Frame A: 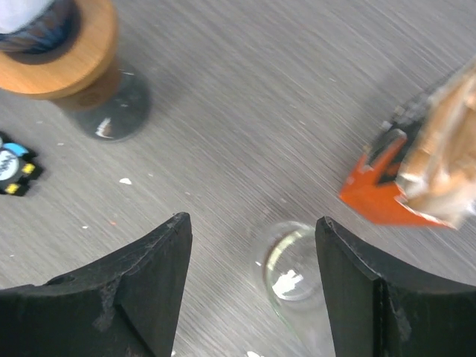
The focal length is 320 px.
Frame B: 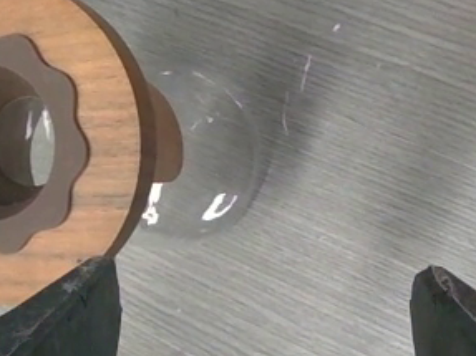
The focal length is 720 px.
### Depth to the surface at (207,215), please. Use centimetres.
35.5 cm

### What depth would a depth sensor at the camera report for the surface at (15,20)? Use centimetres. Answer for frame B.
21.5 cm

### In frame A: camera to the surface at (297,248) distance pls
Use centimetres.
34.3 cm

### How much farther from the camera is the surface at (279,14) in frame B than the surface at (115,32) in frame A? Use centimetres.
10.6 cm

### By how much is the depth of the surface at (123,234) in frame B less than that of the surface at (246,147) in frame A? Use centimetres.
14.7 cm

